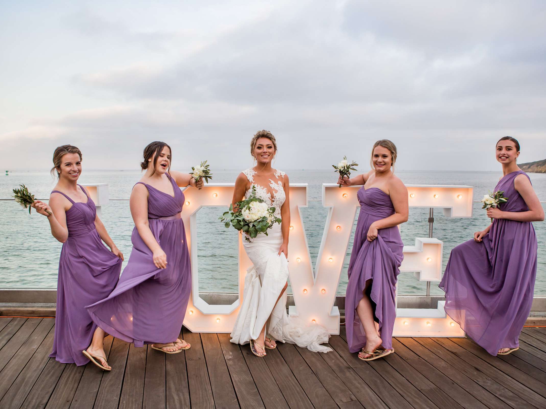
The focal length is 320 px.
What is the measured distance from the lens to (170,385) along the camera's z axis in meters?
2.58

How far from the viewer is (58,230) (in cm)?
271

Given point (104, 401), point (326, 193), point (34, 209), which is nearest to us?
point (104, 401)

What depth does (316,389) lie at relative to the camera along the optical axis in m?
2.52

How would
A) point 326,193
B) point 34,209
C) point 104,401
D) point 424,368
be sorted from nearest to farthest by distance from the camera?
point 104,401 < point 424,368 < point 326,193 < point 34,209

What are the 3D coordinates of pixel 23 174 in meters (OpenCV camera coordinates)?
(-49.85, -6.04, 64.45)

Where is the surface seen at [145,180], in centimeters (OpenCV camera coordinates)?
(-116, -22, 293)

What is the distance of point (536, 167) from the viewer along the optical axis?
5.69 meters

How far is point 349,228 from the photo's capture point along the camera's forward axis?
351 cm

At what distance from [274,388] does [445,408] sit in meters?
1.26

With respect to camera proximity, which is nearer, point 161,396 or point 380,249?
point 161,396

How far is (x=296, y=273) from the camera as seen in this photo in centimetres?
350

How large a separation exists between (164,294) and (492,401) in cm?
282

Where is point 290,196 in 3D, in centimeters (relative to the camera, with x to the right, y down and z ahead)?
(19, -8, 346)

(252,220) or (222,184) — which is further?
(222,184)

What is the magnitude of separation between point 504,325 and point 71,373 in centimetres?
395

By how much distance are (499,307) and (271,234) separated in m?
2.32

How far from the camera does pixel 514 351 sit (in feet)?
10.4

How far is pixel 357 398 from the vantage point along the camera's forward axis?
2401 mm

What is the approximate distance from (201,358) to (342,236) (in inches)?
74.3

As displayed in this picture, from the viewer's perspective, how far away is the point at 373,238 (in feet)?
10.0

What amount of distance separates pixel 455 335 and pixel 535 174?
2.84 meters

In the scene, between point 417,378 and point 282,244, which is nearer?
point 417,378
